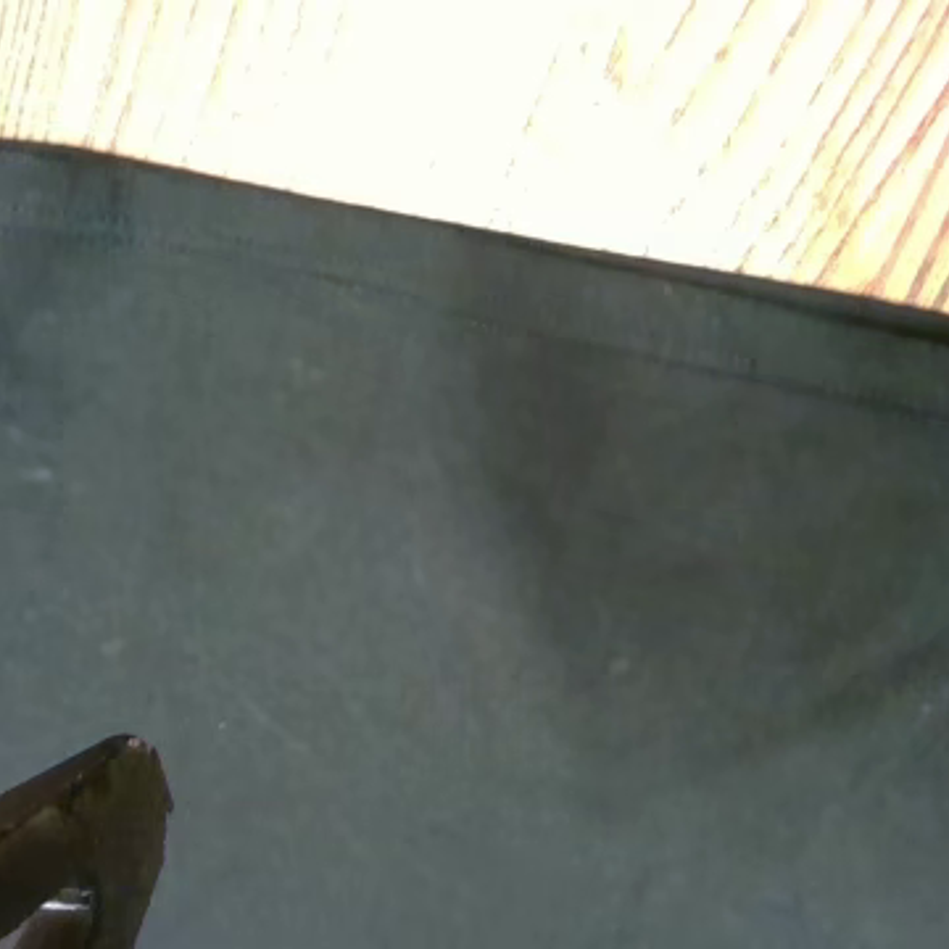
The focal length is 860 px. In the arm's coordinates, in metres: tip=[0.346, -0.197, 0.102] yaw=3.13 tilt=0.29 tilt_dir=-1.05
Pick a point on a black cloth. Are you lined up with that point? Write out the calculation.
Black cloth: at (565, 562)
Spot straight below the gripper: (635, 538)
Error right in the image ≈ -0.017 m
Error up in the image ≈ -0.007 m
Image right, in the arm's axes = (cos(yaw), sin(yaw)) = (cos(3.13), sin(3.13)) = (-1.000, 0.012)
Image up, in the arm's axes = (-sin(yaw), cos(yaw)) = (-0.012, -1.000)
Move = error right × image right + error up × image up = -0.017 × (-1.000, 0.012) + (-0.007) × (-0.012, -1.000) = (0.017, 0.007) m
New position = tip + move = (0.346, -0.197) + (0.017, 0.007) = (0.363, -0.190) m
Length of the move = √(0.017² + 0.007²) = 0.018 m
Lined up (within 0.02 m)? 0.018 < 0.02, so yes
